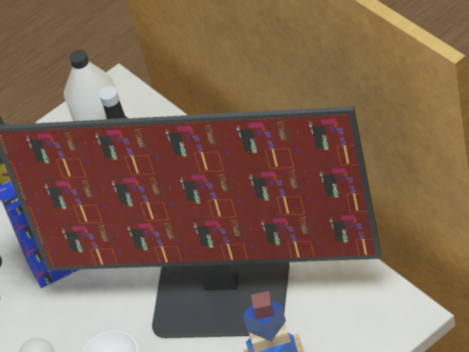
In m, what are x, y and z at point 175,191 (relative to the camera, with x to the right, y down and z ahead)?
(-0.091, 0.023, 2.766)

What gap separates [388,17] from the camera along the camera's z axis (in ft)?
8.43

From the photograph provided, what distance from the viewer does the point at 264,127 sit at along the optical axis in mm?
2639

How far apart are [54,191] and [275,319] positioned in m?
0.40

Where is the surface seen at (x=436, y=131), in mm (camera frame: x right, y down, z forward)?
(300, -66, 2652)

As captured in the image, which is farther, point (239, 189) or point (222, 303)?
point (222, 303)

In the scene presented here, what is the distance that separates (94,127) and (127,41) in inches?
75.11

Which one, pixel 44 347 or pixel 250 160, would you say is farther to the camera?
pixel 44 347

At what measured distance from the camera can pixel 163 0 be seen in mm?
3193

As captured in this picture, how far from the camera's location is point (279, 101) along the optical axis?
305.0 centimetres

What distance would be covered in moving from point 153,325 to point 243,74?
47.8 centimetres

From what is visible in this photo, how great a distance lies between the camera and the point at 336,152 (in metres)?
2.66

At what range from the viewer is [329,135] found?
8.650ft

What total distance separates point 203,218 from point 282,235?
0.13 metres

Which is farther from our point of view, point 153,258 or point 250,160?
point 153,258

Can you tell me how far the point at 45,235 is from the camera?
2881 millimetres

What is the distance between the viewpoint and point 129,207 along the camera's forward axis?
9.208 feet
